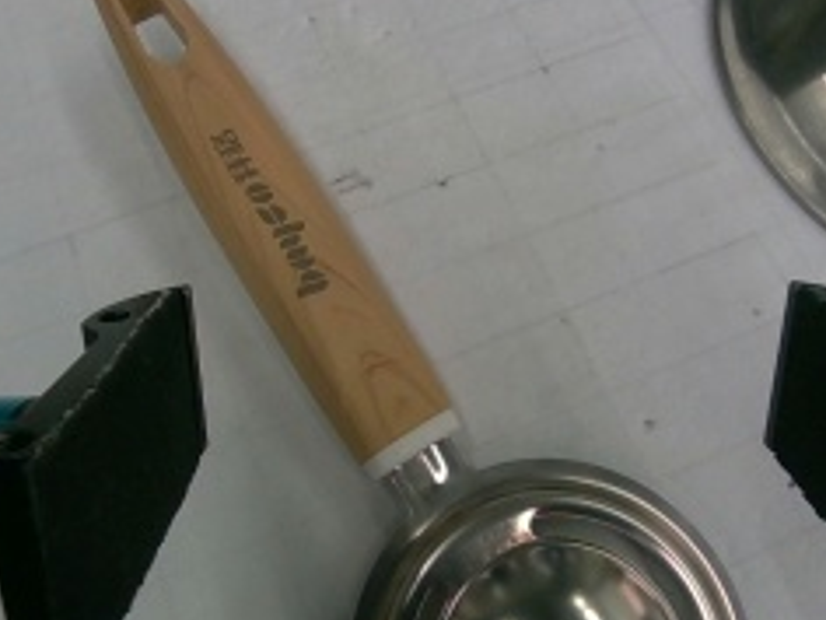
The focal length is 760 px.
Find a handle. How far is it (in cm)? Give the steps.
Position in the image: (278, 229)
Edges: (221, 240), (314, 183)
Apparent size = sqrt((314 - 221)^2 + (240 - 183)^2) = 109 px
Real size ≈ 2.1 cm
Distance = focal length * real size / apparent size = 760 * 2.1 / 109 = 14.6 cm
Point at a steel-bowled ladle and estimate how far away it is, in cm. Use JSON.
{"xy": [547, 604], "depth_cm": 13.6}
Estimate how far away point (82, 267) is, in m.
0.167
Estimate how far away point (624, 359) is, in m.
0.160
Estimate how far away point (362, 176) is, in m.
0.175
